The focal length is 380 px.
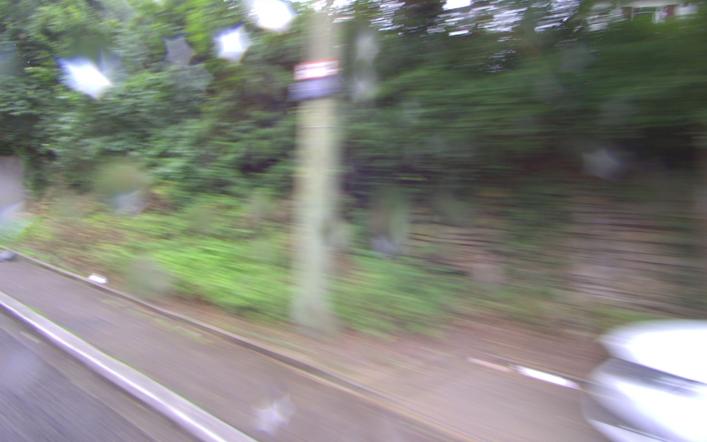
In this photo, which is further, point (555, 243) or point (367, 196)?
point (367, 196)

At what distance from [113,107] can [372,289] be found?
8.69 m

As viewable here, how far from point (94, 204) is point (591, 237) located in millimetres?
10640

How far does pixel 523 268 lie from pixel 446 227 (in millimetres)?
1316

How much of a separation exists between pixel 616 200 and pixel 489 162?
1791mm

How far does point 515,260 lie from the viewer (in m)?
5.78

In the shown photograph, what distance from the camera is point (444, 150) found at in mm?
5685

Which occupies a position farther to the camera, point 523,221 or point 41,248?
point 41,248

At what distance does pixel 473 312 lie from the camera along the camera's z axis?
520 centimetres

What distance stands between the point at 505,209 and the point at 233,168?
213 inches

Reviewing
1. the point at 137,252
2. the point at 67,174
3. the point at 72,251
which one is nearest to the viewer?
the point at 137,252

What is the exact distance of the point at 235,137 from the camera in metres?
8.82

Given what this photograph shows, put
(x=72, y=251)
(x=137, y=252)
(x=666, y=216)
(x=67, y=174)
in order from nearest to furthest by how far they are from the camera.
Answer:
(x=666, y=216), (x=137, y=252), (x=72, y=251), (x=67, y=174)

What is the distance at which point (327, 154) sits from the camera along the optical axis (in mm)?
4354

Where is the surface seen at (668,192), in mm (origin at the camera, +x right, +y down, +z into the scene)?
(4066, -356, 4951)

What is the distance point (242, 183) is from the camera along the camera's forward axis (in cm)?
762

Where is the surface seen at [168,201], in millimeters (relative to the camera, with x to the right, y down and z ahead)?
(-3819, -380, 7870)

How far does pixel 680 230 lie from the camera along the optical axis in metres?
4.88

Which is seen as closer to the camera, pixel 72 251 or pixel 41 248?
pixel 72 251

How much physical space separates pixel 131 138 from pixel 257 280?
7327 mm

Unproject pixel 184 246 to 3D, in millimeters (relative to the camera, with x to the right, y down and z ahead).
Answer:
(-2783, 408, 6265)

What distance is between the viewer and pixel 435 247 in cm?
636

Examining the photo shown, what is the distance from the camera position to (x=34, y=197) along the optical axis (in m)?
13.9
